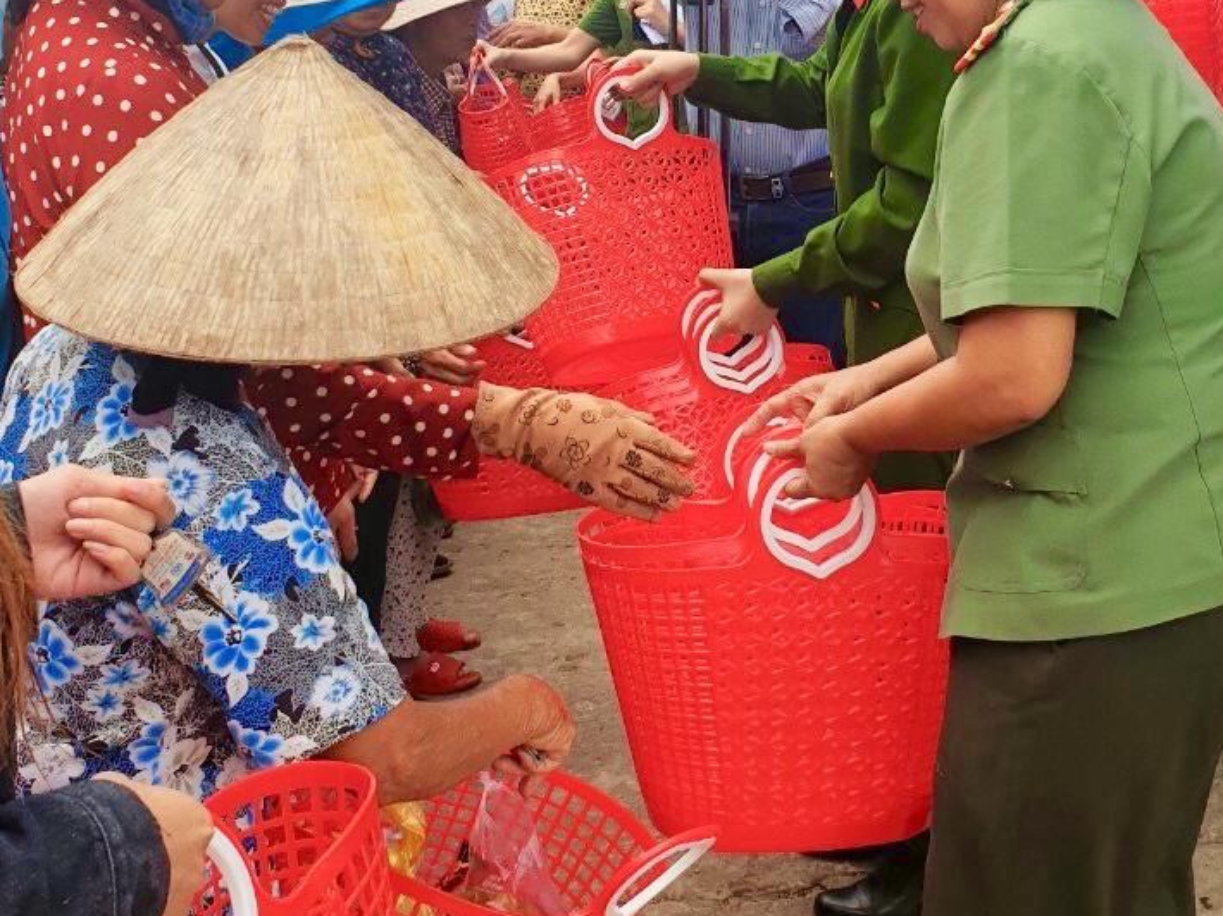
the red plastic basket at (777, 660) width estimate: 0.4 meters
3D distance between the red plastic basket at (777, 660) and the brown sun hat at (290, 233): 0.7 meters
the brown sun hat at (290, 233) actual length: 0.4 meters
